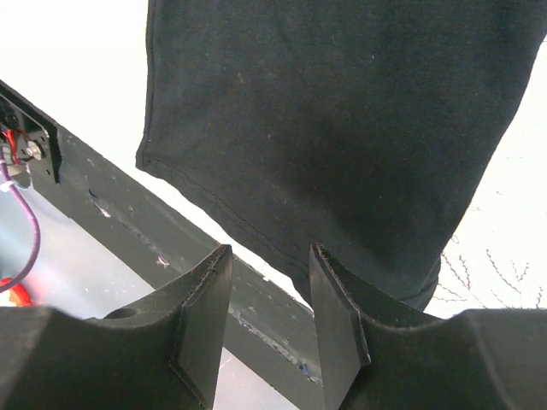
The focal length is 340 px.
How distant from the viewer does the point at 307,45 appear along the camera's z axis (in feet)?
0.493

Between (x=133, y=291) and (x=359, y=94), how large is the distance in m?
0.329

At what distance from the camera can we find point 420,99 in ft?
0.443

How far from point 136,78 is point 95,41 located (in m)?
0.040

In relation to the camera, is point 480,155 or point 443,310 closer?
point 480,155

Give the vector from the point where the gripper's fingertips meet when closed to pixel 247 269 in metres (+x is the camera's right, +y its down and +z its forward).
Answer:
(-0.018, 0.026, 0.099)

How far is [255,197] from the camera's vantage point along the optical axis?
0.684 feet

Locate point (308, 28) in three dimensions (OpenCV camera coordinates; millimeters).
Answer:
(15, -79, 147)

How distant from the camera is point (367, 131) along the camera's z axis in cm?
15.4

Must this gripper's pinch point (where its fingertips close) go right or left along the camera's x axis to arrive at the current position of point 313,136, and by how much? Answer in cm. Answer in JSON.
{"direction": "right", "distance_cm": 2.1}

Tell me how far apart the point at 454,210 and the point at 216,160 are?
13.6 centimetres

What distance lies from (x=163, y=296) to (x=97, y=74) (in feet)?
0.697

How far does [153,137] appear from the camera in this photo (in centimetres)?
23.4

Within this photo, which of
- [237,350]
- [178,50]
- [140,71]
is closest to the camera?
[178,50]

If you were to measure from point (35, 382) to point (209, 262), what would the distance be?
0.277 feet

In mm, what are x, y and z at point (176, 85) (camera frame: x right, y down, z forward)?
(-59, -74, 201)

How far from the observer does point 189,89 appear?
0.197 meters

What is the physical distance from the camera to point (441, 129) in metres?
0.136

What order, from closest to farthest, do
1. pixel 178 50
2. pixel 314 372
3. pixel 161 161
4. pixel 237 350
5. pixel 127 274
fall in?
pixel 178 50 < pixel 161 161 < pixel 314 372 < pixel 237 350 < pixel 127 274

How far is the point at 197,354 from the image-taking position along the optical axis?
0.084 metres

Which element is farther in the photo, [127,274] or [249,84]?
[127,274]

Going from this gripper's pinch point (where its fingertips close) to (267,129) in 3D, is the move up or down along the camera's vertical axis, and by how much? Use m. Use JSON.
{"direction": "up", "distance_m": 0.062}

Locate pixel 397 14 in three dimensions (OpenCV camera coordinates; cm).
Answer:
(4.7, -7.4, 12.6)

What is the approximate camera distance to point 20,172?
1.253ft

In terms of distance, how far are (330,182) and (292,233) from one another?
0.046 meters

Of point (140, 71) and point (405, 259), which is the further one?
point (140, 71)

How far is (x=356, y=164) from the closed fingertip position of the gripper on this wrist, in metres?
0.060
